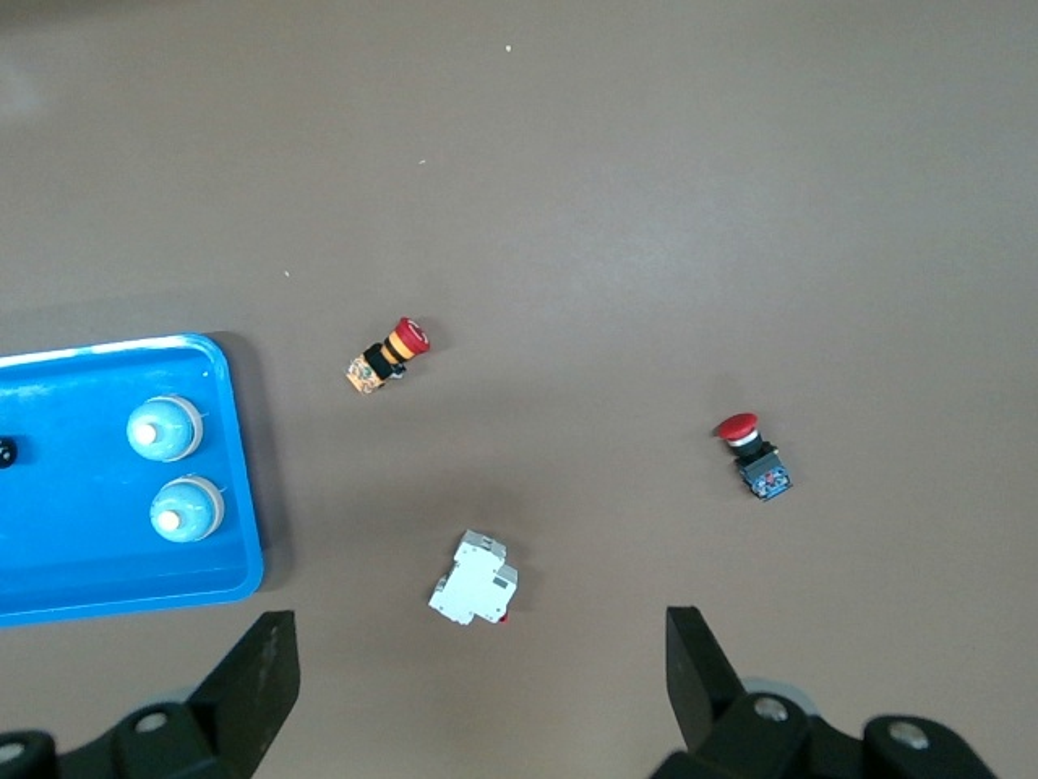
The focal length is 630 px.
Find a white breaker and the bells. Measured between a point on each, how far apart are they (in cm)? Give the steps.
White breaker: at (474, 580), depth ~ 59.3 cm
Bells: at (164, 430), depth ~ 58.2 cm
Offset in the image plane ~ 32.1 cm
Depth offset = 59.3 - 58.2 = 1.1 cm
Straight-line distance = sqrt(offset in the image plane**2 + depth offset**2) = sqrt(32.1**2 + 1.1**2) = 32.1 cm
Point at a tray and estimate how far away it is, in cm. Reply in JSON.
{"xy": [96, 576], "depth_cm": 64.4}
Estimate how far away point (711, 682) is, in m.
0.12
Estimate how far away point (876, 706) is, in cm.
63.0
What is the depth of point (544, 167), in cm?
57.9
